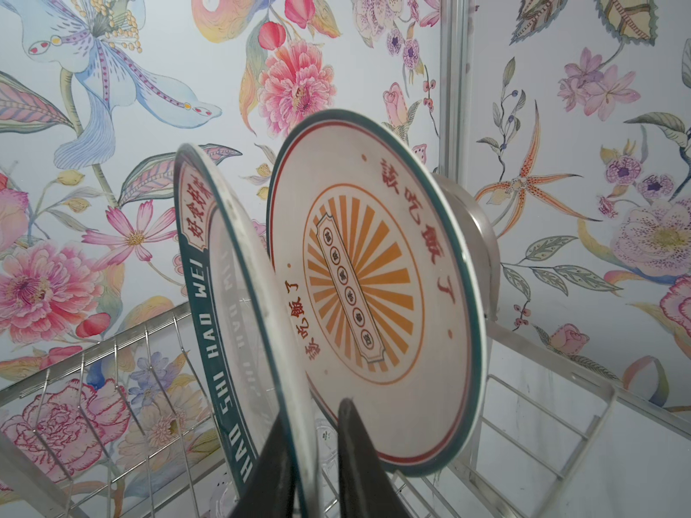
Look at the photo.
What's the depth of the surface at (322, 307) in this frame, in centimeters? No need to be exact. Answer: 23 centimeters
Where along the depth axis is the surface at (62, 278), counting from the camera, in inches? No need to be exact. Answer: 12 inches
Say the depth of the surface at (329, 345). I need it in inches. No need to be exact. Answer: 9 inches
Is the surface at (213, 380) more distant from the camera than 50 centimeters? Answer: no
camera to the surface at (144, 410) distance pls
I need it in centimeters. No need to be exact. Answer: 42 centimeters
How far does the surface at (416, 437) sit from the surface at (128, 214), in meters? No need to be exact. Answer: 0.38 meters
